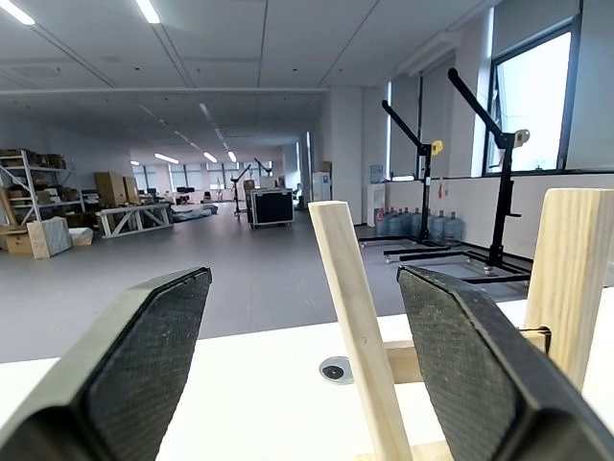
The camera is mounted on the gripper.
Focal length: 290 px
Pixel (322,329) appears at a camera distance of 49.9 cm.
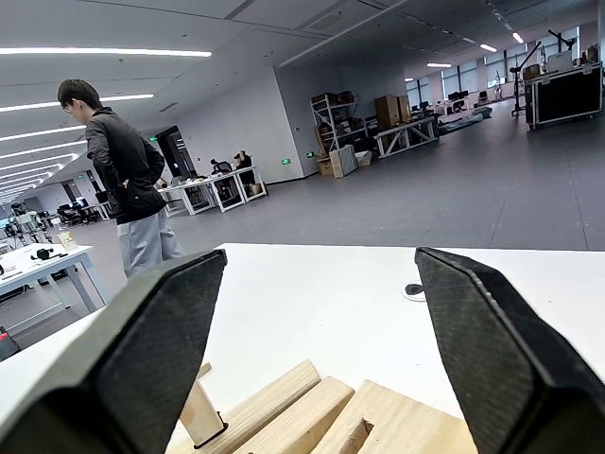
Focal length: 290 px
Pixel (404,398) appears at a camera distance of 23.3 cm.
